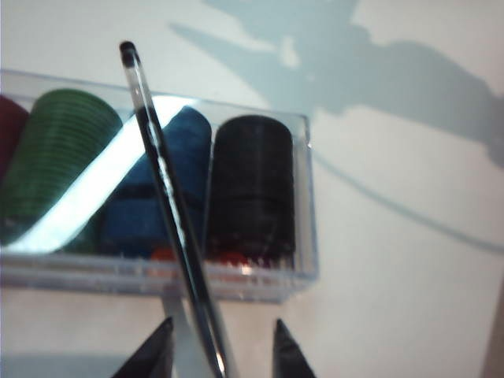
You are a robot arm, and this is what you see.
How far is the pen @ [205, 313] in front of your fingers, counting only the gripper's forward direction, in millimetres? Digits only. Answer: 13
